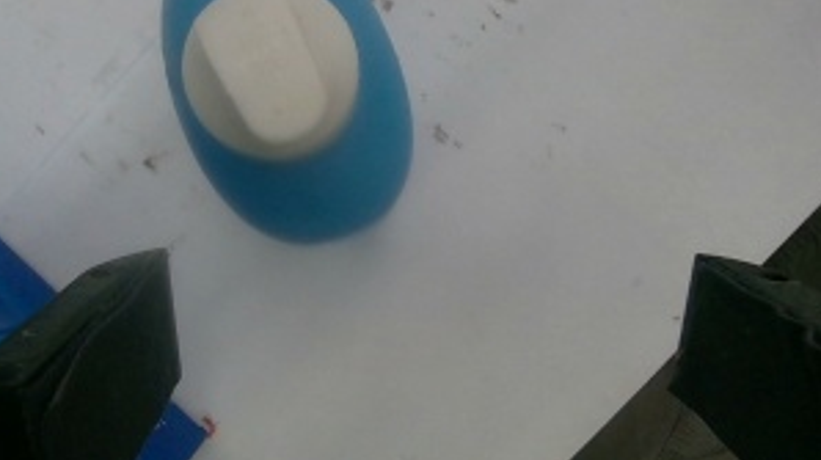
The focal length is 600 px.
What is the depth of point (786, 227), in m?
0.300
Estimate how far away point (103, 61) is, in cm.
29.6
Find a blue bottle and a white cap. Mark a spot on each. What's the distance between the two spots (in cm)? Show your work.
Blue bottle: at (287, 92), depth ≈ 10.0 cm
White cap: at (271, 56), depth ≈ 10.0 cm
Gap in the image plane ≈ 0.7 cm
Depth gap = 10.0 - 10.0 = 0.0 cm
Total distance = √(gap in the image plane² + depth gap²) = √(0.7² + 0.0²) = 0.7 cm
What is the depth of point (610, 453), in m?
0.411
